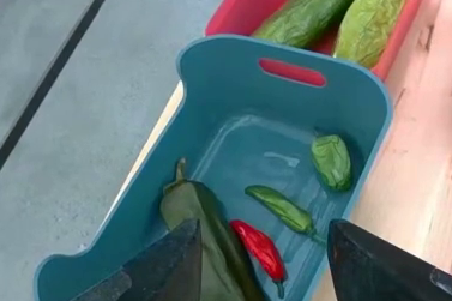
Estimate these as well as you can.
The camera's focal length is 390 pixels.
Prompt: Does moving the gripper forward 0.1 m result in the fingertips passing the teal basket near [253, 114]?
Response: No.

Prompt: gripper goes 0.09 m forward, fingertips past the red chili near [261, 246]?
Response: No.

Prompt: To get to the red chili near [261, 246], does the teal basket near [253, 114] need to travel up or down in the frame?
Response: Down.

